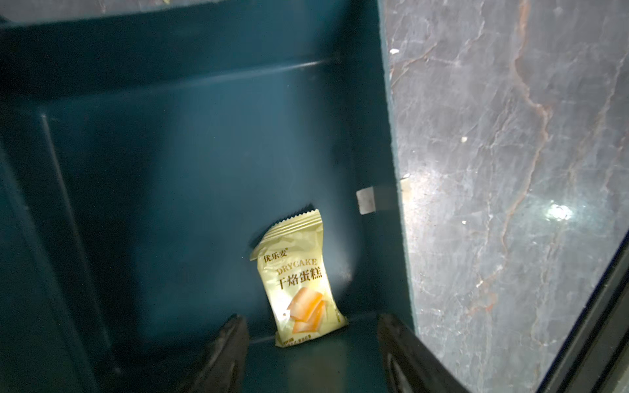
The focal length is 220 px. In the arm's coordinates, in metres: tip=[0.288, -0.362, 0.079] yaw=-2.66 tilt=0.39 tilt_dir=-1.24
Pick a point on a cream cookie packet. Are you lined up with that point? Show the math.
Cream cookie packet: pixel (299, 282)
Where the gripper would land: (307, 270)
Offset right in the image: about -0.005 m
Offset up in the image: about -0.008 m
Image right, in the arm's axes = (cos(yaw), sin(yaw)) = (cos(-2.66), sin(-2.66)) = (-0.886, -0.463)
Image up, in the arm's axes = (-sin(yaw), cos(yaw)) = (0.463, -0.886)
Move = offset right * image right + offset up * image up = -0.005 * (-0.886, -0.463) + (-0.008) * (0.463, -0.886) = (0.001, 0.009) m
New position = tip + move = (0.288, -0.362) + (0.001, 0.009) = (0.289, -0.353) m
Distance to move = sqrt(0.001^2 + 0.009^2) = 0.009 m
Lined up (within 0.02 m)? 0.009 < 0.02, so yes
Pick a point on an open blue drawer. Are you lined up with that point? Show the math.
Open blue drawer: pixel (170, 153)
Where the gripper would land: (307, 270)
Offset right in the image: about -0.092 m
Offset up in the image: about 0.075 m
Image right, in the arm's axes = (cos(yaw), sin(yaw)) = (cos(-2.66), sin(-2.66)) = (-0.886, -0.463)
Image up, in the arm's axes = (-sin(yaw), cos(yaw)) = (0.463, -0.886)
Move = offset right * image right + offset up * image up = -0.092 * (-0.886, -0.463) + 0.075 * (0.463, -0.886) = (0.116, -0.024) m
New position = tip + move = (0.288, -0.362) + (0.116, -0.024) = (0.404, -0.386) m
Distance to move = sqrt(0.116^2 + (-0.024)^2) = 0.118 m
Lined up (within 0.02 m)? 0.118 >= 0.02, so no
